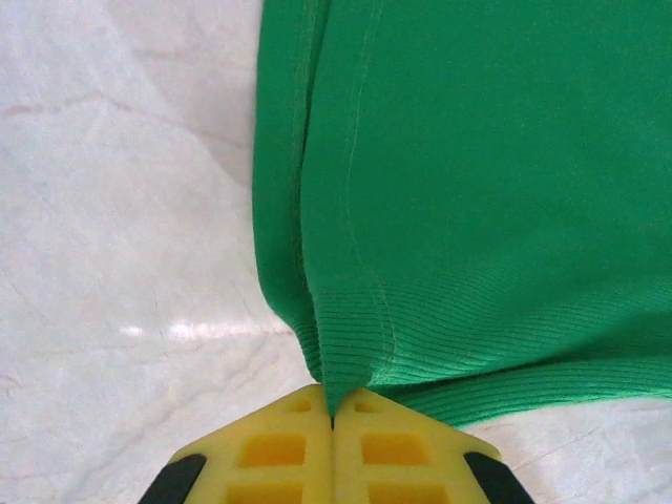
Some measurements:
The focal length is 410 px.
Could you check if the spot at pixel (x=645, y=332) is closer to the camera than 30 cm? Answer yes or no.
Yes.
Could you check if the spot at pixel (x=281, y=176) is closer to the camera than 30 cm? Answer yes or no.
Yes.
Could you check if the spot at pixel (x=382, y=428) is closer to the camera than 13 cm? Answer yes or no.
Yes.
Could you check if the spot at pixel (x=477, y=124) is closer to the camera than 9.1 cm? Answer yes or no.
No.
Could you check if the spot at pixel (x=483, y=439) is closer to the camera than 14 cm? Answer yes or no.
No.
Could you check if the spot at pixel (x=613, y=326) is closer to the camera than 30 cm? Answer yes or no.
Yes.
